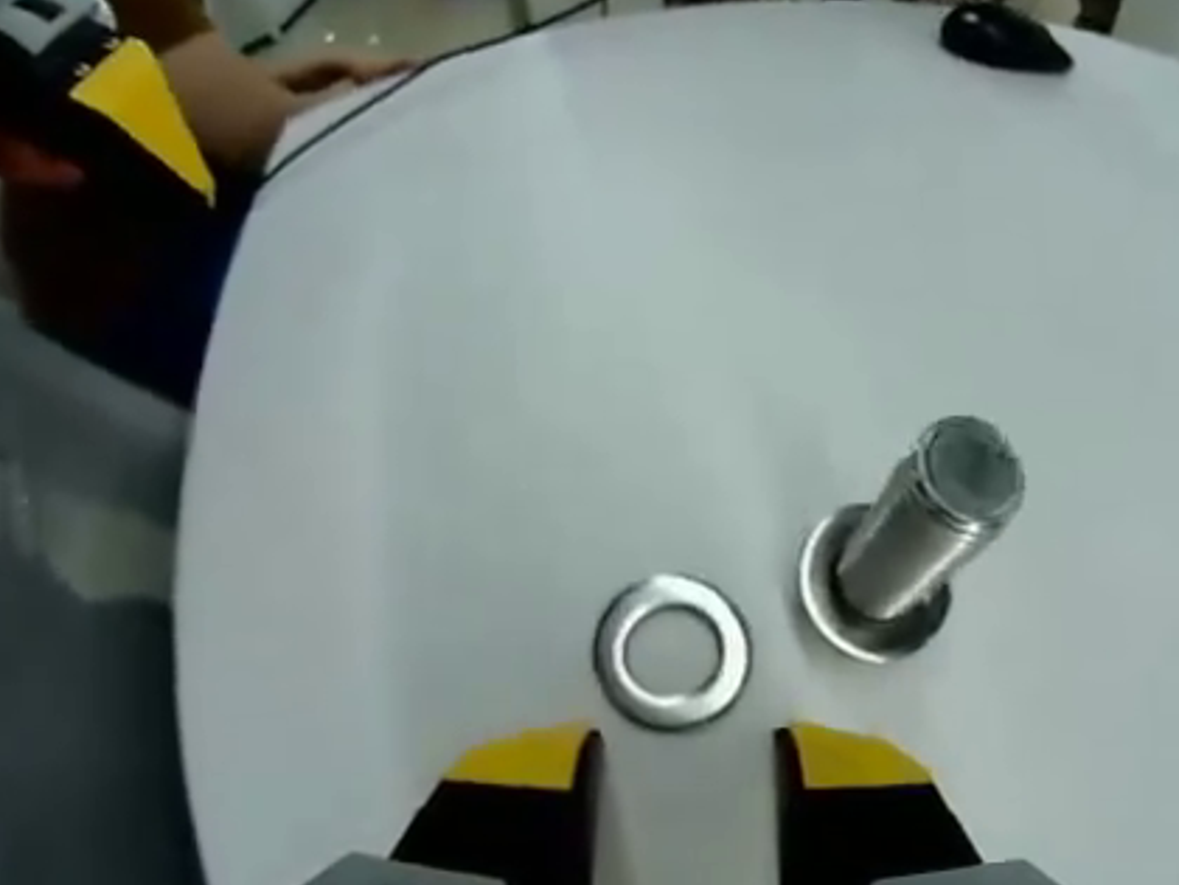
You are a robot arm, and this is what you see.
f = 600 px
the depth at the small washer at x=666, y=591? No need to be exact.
14 cm
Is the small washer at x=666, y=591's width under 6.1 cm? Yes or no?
yes
